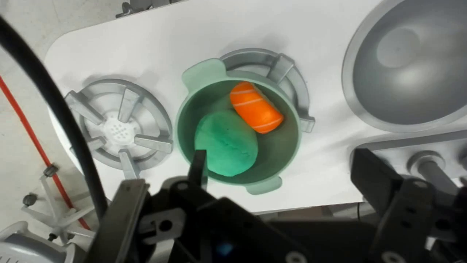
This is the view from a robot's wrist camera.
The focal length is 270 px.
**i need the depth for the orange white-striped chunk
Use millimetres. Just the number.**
248

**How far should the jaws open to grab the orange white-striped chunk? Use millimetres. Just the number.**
29

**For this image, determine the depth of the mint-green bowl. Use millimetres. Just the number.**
282

